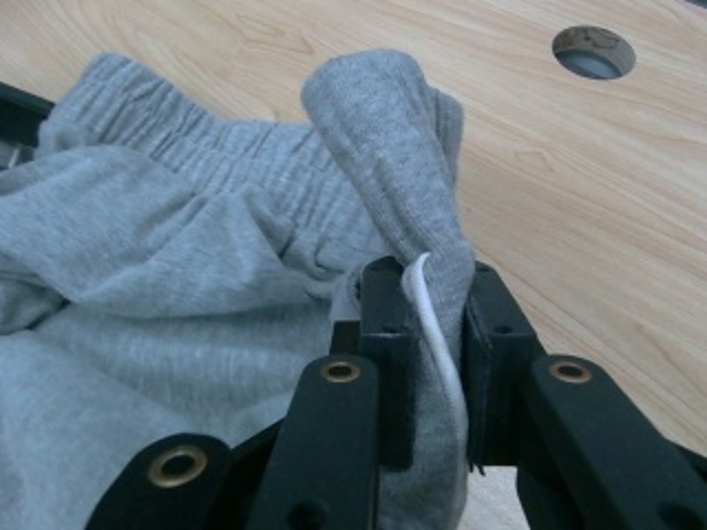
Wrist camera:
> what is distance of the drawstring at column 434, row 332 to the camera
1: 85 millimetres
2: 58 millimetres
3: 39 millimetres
1
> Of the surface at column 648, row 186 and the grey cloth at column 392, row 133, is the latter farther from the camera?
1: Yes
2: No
2
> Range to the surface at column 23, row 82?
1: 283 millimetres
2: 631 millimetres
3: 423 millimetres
1
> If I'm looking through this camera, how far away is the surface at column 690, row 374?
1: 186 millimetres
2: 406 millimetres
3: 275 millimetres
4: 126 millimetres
1
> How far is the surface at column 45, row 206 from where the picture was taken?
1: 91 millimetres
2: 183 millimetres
2
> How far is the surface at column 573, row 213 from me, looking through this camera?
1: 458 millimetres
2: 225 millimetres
2
